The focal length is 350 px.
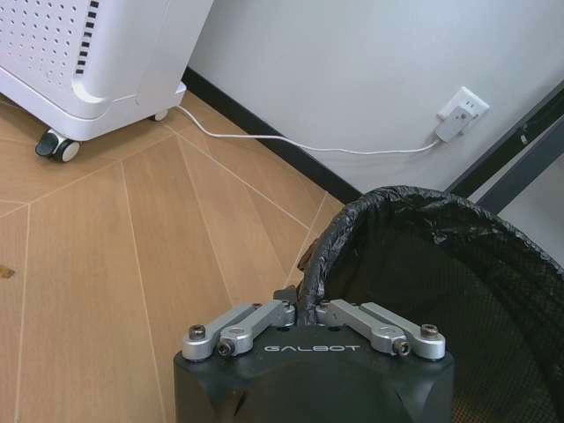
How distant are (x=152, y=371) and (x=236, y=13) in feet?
2.769

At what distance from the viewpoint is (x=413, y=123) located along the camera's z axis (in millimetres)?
880

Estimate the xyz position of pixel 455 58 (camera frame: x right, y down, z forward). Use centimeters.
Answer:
(39.4, -36.2, 79.1)

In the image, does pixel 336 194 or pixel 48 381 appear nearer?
pixel 48 381

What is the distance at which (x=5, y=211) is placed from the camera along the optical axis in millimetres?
467

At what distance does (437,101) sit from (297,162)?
0.396 metres

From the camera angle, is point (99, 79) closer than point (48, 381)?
No

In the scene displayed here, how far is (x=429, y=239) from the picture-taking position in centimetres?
25.7

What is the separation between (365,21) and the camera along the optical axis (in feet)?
2.651

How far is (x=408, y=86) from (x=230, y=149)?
471 mm

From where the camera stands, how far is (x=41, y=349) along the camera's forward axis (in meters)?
0.381

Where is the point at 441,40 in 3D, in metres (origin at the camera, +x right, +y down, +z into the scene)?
(0.358, -0.398, 0.783)

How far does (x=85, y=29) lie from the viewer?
45.3cm

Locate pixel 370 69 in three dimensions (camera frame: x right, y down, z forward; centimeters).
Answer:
(21.4, -36.2, 85.2)

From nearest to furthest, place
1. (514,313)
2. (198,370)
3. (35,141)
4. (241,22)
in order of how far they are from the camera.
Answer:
1. (198,370)
2. (514,313)
3. (35,141)
4. (241,22)

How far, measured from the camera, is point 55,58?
1.576 ft

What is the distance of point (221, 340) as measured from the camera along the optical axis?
13.1 cm

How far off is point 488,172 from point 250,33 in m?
0.672

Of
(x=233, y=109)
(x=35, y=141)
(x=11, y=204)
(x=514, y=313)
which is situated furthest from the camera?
(x=233, y=109)

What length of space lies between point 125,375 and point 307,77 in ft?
2.571

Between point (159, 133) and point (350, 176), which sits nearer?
point (159, 133)

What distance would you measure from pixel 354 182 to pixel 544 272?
2.536 ft

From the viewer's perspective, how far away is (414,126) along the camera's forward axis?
882 millimetres
